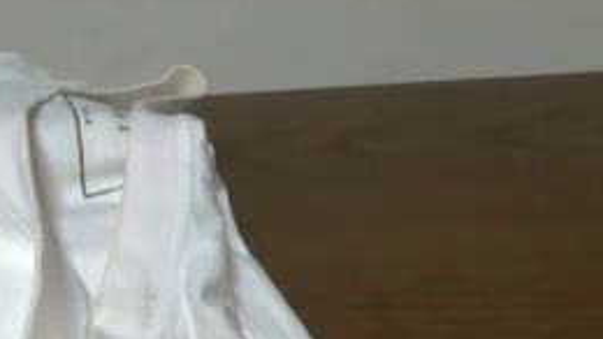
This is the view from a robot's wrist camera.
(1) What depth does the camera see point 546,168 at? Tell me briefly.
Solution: Close to 49.1 cm.
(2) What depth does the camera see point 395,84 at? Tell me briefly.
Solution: Close to 62.3 cm.
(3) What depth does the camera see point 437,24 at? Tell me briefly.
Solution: Close to 60.4 cm.
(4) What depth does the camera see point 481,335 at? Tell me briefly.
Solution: Close to 35.6 cm.
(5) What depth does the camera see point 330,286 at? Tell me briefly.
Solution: Close to 39.5 cm.
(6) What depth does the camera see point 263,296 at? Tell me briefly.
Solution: Close to 24.2 cm.
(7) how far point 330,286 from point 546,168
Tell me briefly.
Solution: Around 18.6 cm, point to point.
